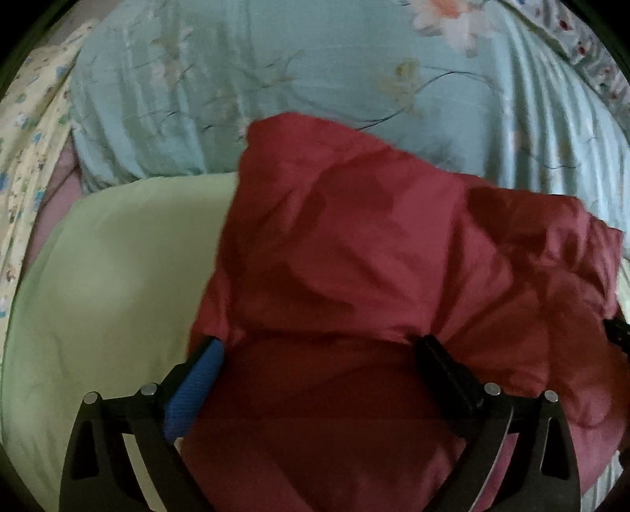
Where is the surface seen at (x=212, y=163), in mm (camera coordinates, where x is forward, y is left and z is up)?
(242, 120, 109)

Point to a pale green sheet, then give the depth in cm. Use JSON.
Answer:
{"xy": [118, 256], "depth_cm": 29.3}

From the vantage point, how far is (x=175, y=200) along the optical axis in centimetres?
28.1

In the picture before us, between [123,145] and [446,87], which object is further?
[123,145]

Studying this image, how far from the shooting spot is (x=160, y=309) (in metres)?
0.23

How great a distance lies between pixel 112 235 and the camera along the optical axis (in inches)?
12.52

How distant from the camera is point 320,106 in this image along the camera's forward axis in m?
0.19

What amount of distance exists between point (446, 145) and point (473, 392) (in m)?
0.21

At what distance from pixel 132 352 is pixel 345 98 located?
32.1 centimetres

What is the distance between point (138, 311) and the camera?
223 mm

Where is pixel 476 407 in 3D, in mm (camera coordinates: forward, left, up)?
(58, -52, -48)

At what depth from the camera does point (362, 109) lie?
190mm

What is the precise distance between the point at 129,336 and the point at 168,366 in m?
0.07

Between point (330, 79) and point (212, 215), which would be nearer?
point (330, 79)

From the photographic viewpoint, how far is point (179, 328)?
0.21 m

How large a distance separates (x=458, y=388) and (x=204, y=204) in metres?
0.31

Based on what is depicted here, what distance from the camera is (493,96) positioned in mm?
154
